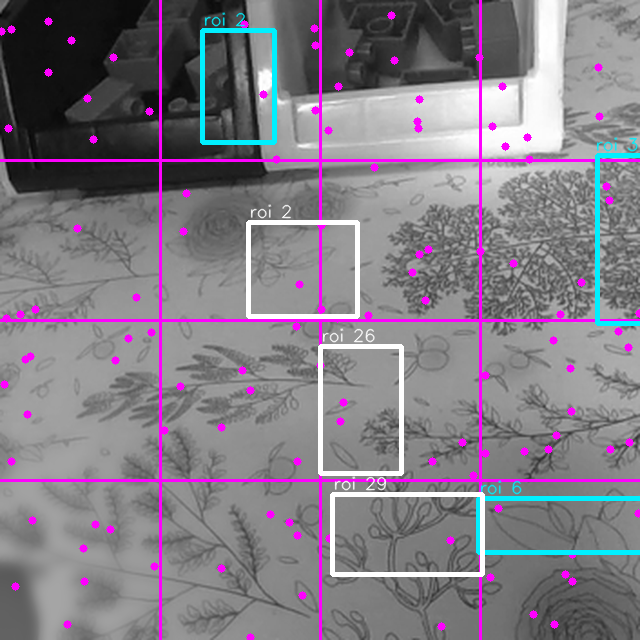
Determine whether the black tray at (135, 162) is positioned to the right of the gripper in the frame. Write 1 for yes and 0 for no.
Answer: 0
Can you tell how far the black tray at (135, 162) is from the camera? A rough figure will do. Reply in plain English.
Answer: The camera sees the black tray at (135, 162) at a depth of 0.29 m.
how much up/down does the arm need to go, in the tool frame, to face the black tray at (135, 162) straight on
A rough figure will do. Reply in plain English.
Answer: In the gripper frame, the black tray at (135, 162)'s up/down displacement from the approach line is 0.01 m up.
